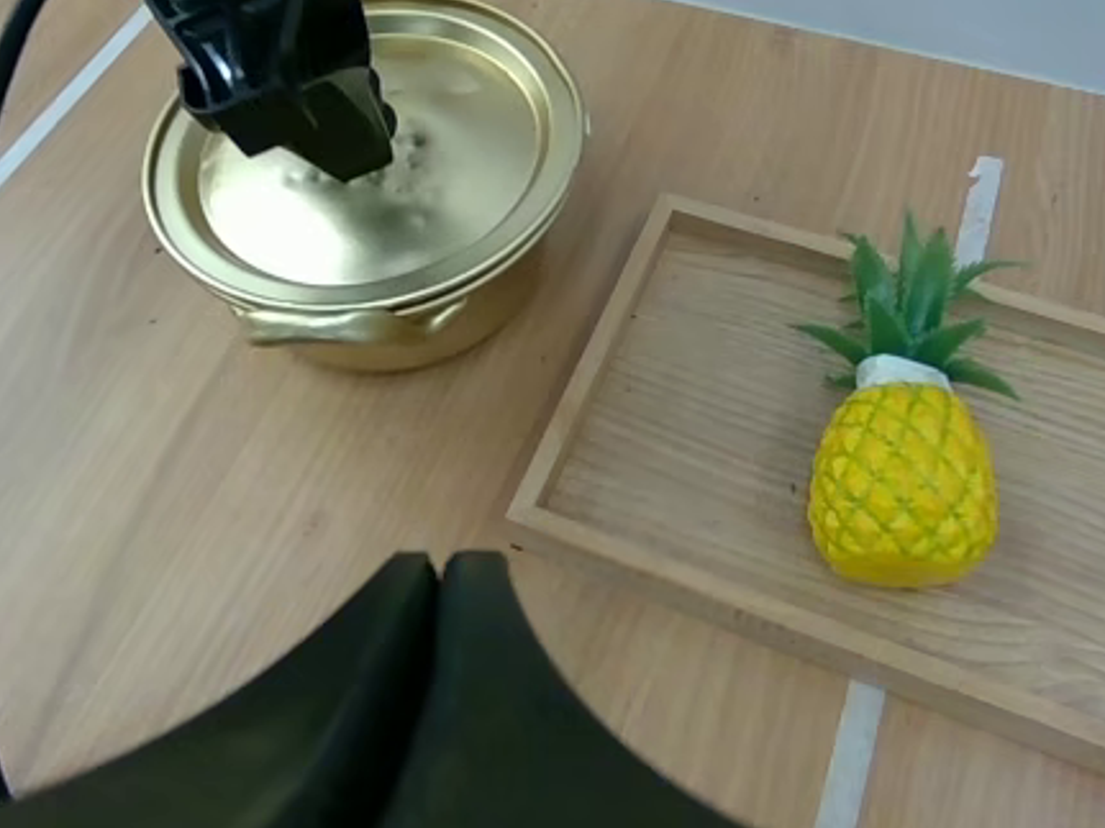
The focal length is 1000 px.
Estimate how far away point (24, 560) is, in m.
0.37
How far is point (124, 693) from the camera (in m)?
0.34
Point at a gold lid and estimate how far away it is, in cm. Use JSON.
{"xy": [273, 231], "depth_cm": 36.1}
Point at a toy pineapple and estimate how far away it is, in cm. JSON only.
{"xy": [903, 501], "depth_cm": 29.6}
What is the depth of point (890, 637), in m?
0.33
